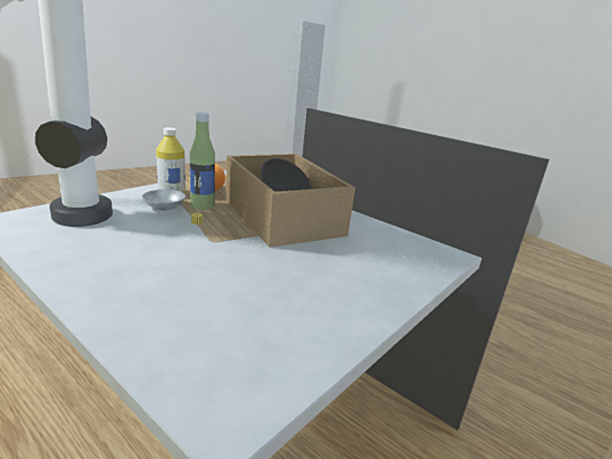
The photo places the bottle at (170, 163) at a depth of 105cm.
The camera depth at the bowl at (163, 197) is 106cm.
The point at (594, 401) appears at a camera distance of 171cm.
